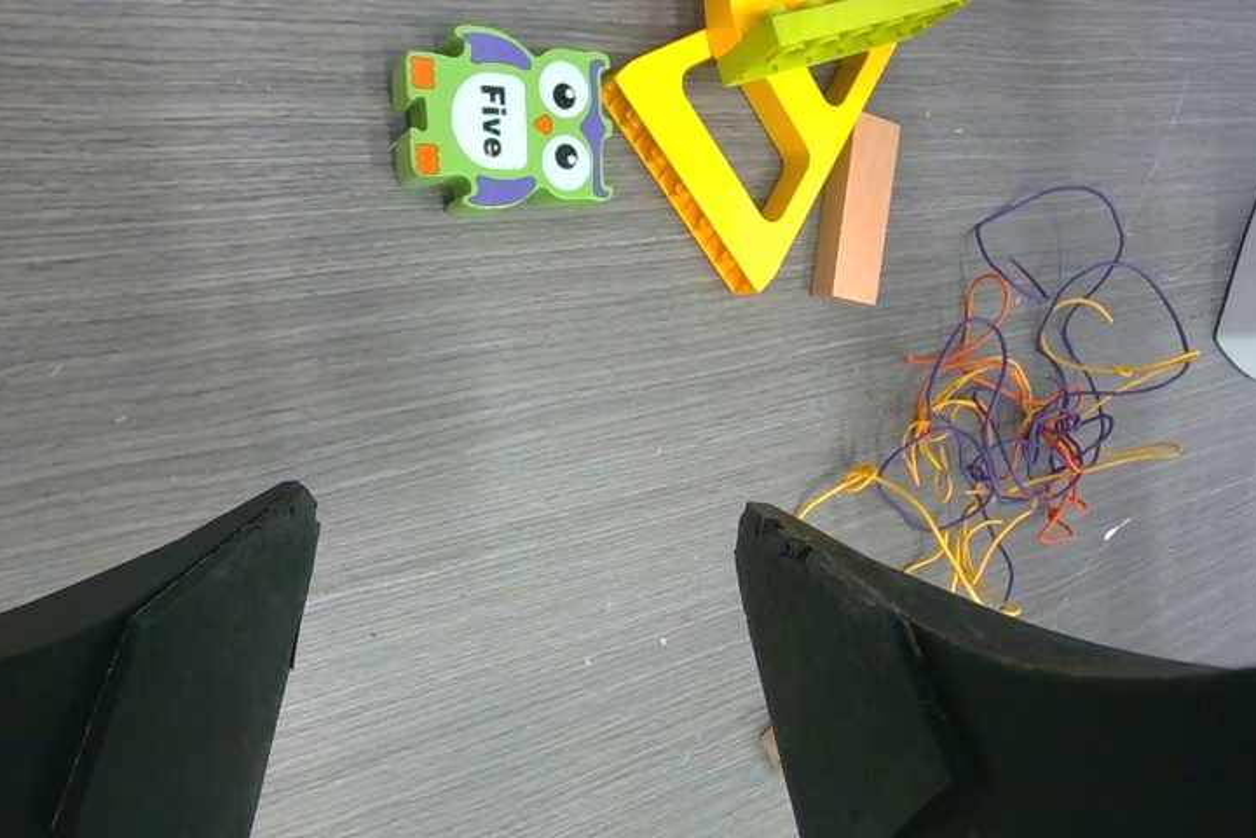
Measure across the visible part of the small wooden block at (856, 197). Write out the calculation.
Actual size ≈ 7.5 cm
Edge pixels: (843, 299), (868, 114)
Size in pixels = √((868 - 843)² + (299 - 114)²) = 187 px
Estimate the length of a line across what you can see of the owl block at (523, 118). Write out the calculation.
Actual size ≈ 6.4 cm
Edge pixels: (408, 122), (603, 116)
Size in pixels = √((603 - 408)² + (122 - 116)²) = 195 px
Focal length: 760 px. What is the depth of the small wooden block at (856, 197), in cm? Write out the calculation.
Depth = focal length × actual size / size in pixels = 760 × 7.5 / 187 = 30.5 cm
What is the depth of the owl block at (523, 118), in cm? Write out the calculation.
Depth = focal length × actual size / size in pixels = 760 × 6.4 / 195 = 24.9 cm
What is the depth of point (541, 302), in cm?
26.7
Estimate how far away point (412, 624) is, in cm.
26.0
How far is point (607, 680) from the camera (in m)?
0.30
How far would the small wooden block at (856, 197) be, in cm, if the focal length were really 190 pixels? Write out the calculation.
Depth = focal length × actual size / size in pixels = 190 × 7.5 / 187 = 7.6 cm
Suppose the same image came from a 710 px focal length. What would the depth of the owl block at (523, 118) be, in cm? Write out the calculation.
Depth = focal length × actual size / size in pixels = 710 × 6.4 / 195 = 23.3 cm
